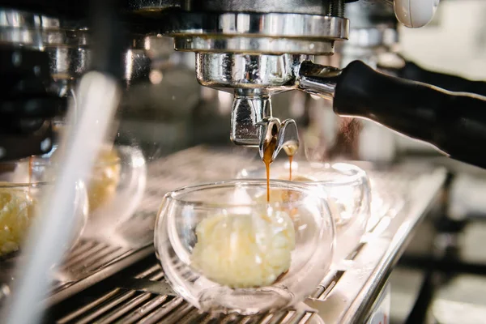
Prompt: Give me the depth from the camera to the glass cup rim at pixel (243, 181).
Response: Its depth is about 475 mm.

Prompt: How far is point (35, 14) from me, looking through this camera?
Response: It's roughly 396 mm from the lens.

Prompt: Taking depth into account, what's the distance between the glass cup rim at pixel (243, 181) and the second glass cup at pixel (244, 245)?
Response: Roughly 69 mm in a straight line.

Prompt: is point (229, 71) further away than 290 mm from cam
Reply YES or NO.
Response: YES.

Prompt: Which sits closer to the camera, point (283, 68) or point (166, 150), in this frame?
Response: Point (283, 68) is nearer the lens.

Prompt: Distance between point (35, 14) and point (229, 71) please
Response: Just about 98 mm.

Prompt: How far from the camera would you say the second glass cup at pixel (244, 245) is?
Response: Close to 412 mm.

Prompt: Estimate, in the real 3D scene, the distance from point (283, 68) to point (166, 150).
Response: 129 mm

